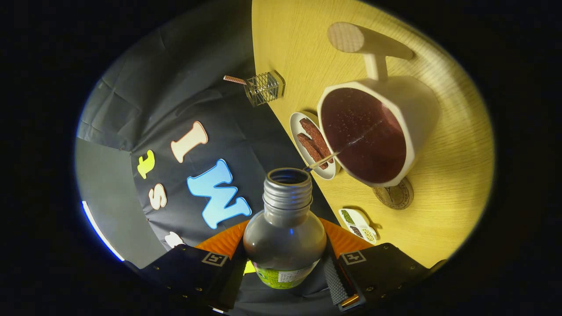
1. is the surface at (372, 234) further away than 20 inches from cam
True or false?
False.
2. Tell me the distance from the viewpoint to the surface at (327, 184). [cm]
About 46.4 centimetres.
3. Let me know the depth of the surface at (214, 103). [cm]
About 71.1 centimetres.
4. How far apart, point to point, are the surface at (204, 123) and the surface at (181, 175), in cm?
About 36.0 centimetres.
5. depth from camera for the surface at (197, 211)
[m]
About 0.621 metres.
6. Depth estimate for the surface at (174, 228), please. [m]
About 0.612 metres.
